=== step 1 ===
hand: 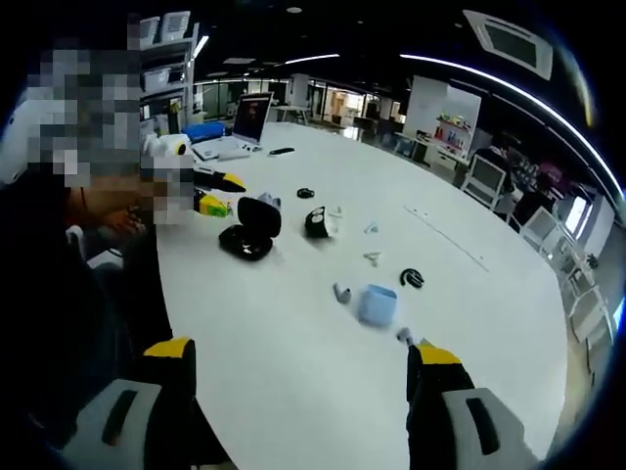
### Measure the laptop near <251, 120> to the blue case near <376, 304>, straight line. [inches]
35.8

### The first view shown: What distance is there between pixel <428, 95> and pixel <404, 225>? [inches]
213.5

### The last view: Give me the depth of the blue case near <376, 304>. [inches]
9.3

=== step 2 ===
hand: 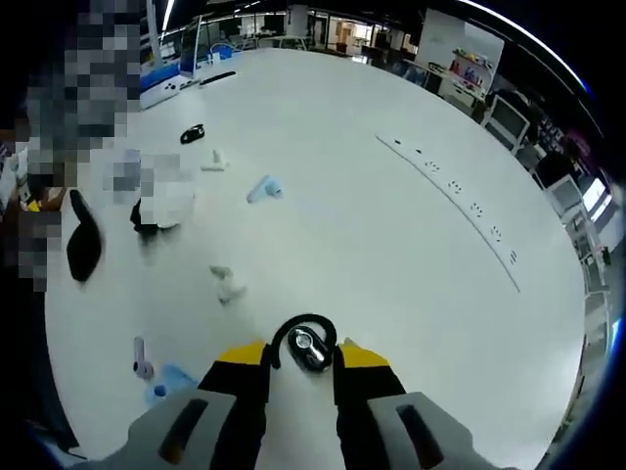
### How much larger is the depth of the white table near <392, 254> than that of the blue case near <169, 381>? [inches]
2.8

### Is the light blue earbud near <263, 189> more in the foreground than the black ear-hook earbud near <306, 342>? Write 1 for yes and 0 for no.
0

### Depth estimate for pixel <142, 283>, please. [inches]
5.4

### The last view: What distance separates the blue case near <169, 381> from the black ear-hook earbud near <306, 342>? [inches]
3.8

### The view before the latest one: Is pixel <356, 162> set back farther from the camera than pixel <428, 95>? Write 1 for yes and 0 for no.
0

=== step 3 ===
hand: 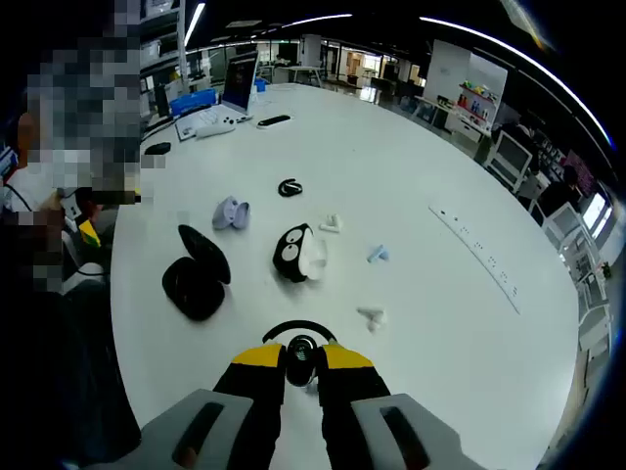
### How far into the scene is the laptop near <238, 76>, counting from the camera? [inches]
21.5

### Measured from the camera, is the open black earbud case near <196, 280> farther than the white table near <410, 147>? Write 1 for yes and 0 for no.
0

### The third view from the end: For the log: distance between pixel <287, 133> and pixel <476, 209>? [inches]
45.0

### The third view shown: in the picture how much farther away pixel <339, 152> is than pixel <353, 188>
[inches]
3.6

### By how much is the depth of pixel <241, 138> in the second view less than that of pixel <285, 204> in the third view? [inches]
3.5

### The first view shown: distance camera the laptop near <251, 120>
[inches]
30.7

